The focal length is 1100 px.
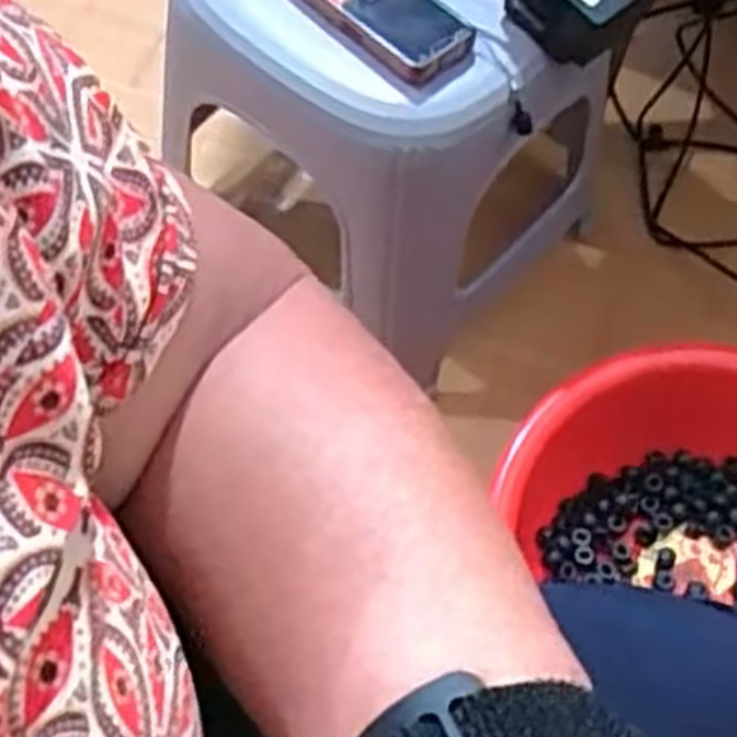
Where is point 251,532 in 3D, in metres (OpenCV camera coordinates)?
(-0.026, 0.037, 0.249)

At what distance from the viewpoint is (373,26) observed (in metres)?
0.68

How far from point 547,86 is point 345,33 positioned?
0.15 meters

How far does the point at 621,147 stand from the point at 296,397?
0.84m

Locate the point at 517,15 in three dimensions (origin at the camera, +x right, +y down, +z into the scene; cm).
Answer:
(9.4, -22.3, 68.8)

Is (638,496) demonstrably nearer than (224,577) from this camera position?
No

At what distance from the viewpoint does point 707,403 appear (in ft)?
2.75

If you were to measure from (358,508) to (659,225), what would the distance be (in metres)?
0.82

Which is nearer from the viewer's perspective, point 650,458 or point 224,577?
point 224,577

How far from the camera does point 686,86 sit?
1084mm

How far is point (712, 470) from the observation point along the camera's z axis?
87.0cm

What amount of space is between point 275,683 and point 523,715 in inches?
2.46

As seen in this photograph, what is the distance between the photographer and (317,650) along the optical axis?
0.755 ft

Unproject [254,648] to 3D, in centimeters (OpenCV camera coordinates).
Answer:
(-2.5, 6.2, 24.6)

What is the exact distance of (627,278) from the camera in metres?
0.98

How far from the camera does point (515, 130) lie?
707 mm

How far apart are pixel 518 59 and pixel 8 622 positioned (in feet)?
2.02

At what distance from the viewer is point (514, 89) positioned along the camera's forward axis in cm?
69.0

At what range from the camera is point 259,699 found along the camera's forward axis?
24.9 cm

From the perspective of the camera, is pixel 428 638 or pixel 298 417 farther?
pixel 298 417

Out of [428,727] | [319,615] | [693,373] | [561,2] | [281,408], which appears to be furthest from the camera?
[693,373]

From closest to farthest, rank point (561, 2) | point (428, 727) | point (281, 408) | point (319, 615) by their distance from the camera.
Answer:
point (428, 727) → point (319, 615) → point (281, 408) → point (561, 2)

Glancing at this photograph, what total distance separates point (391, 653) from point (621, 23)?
0.56m
